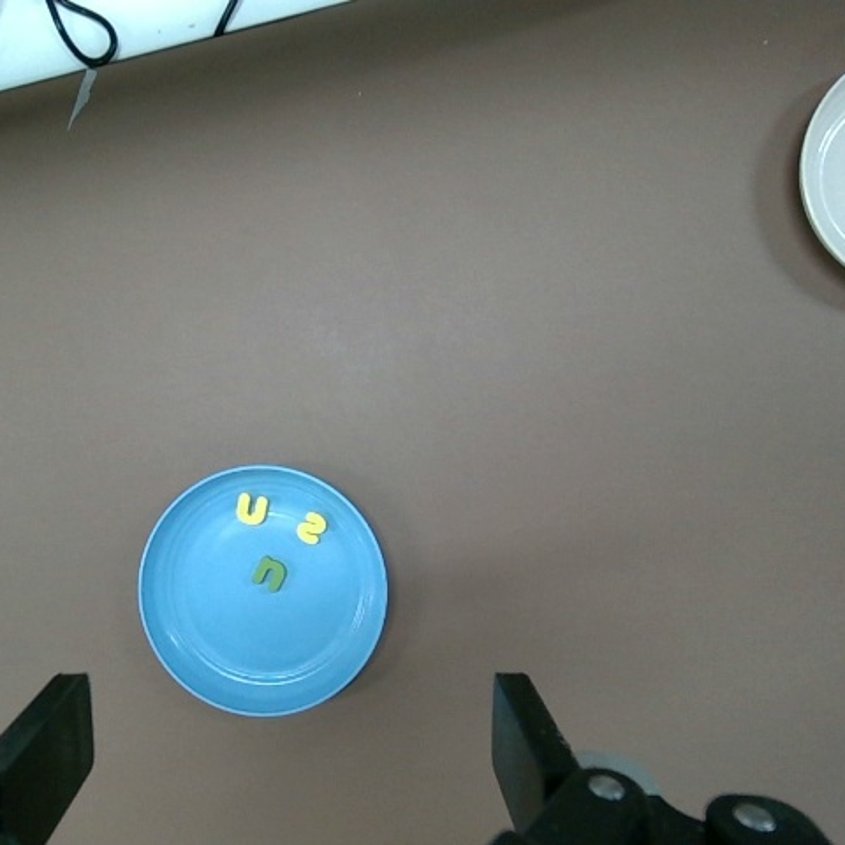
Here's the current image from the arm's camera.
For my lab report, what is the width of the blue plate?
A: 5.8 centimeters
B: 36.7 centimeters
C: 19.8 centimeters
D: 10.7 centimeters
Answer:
C
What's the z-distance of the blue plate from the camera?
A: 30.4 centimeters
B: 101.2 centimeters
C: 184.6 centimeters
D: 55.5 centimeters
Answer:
D
